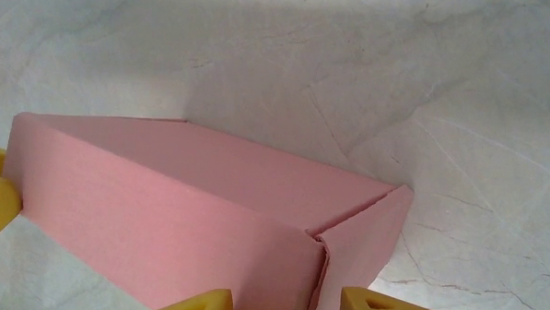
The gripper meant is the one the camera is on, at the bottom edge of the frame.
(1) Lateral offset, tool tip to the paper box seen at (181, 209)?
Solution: Roughly 0.031 m left for the paper box.
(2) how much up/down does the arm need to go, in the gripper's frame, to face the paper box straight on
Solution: Around 0.015 m up, I think.
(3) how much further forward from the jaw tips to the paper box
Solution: 0.023 m from the fingertips.
